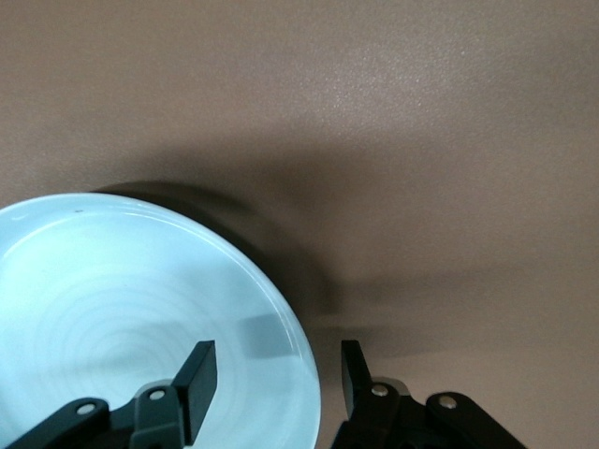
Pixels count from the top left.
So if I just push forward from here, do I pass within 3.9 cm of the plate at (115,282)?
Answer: No
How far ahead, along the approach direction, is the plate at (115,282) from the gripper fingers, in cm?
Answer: 0.7 cm
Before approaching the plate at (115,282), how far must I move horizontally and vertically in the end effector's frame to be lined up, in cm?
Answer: 7.5 cm left; 3.3 cm up
